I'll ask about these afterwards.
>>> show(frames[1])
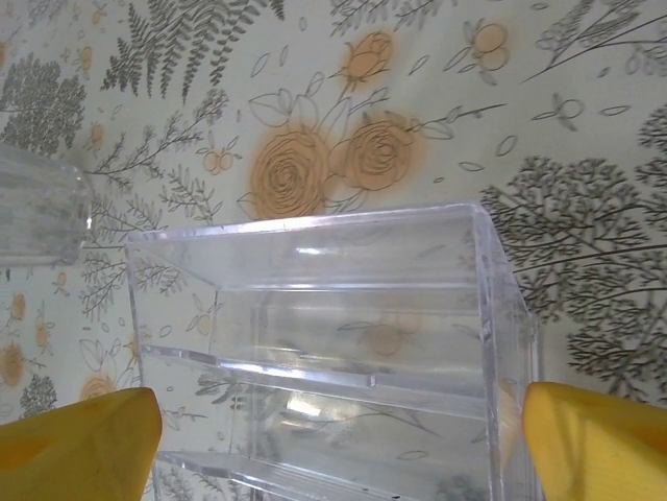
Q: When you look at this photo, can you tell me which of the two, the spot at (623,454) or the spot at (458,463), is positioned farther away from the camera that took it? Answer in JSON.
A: {"answer": "spot at (458,463)"}
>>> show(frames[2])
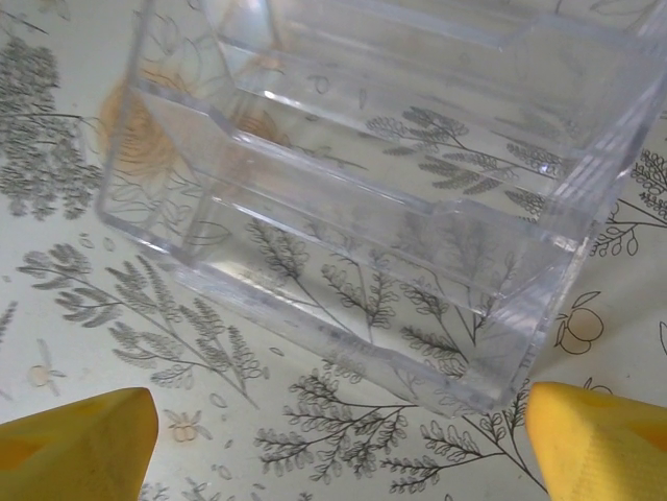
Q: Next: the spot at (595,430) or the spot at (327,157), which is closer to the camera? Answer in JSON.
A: {"answer": "spot at (595,430)"}
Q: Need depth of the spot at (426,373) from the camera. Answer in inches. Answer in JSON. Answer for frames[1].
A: {"answer_in": 5.3}
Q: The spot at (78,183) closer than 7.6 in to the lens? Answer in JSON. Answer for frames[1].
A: {"answer": false}
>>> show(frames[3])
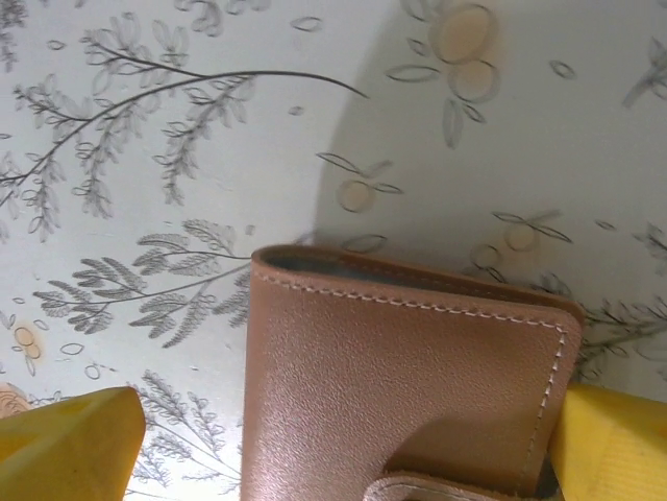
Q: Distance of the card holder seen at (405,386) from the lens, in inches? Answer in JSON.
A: {"answer_in": 3.5}
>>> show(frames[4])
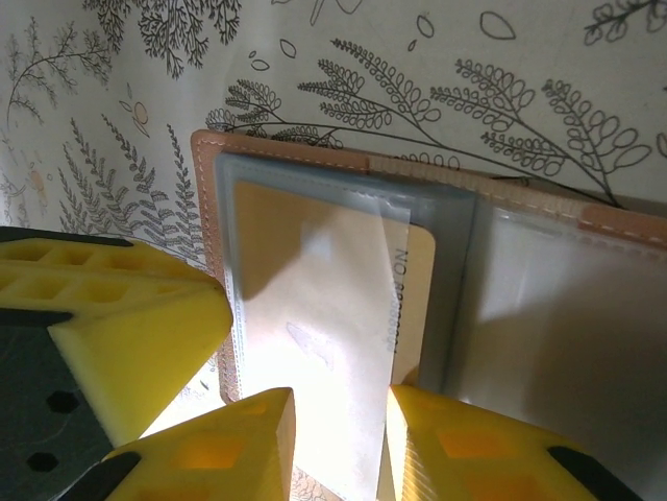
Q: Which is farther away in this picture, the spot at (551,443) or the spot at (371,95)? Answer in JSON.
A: {"answer": "spot at (371,95)"}
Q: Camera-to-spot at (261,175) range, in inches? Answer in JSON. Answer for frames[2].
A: {"answer_in": 5.5}
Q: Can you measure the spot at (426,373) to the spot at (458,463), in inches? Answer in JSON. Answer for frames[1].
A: {"answer_in": 1.1}
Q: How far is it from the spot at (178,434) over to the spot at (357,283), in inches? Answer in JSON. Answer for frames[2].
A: {"answer_in": 3.2}
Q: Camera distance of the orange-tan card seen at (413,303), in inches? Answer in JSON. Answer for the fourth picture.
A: {"answer_in": 3.2}
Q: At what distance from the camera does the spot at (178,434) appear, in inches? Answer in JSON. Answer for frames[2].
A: {"answer_in": 5.5}
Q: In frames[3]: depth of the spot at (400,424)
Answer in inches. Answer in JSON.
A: {"answer_in": 3.6}
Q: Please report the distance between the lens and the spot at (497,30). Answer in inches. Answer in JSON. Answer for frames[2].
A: {"answer_in": 4.9}
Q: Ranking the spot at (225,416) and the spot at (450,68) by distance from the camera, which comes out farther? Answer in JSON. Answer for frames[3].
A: {"answer": "spot at (225,416)"}
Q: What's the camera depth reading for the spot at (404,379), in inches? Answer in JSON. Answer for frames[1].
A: {"answer_in": 5.4}
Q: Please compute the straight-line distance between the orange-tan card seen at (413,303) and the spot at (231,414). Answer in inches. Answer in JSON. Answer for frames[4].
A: {"answer_in": 1.6}
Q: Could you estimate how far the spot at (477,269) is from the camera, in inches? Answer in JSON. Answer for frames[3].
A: {"answer_in": 3.9}
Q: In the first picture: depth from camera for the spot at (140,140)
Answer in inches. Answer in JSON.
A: {"answer_in": 8.9}
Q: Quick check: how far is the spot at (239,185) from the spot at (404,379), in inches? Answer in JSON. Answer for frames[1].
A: {"answer_in": 4.3}
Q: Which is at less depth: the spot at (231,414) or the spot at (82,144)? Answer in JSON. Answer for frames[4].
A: {"answer": "spot at (231,414)"}
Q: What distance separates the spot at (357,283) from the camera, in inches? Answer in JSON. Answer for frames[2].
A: {"answer_in": 5.1}
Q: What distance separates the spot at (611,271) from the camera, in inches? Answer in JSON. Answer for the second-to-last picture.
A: {"answer_in": 3.6}
